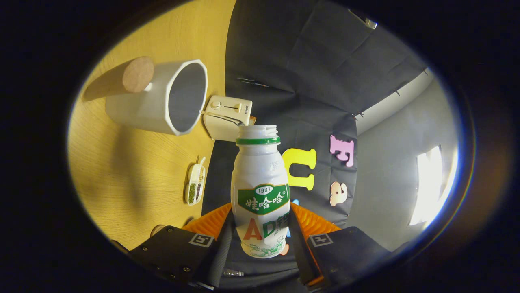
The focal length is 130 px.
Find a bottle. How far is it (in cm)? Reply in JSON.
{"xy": [261, 197], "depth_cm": 9.9}
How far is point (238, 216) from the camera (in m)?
0.109
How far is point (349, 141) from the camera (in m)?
1.295
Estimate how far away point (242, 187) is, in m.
0.102
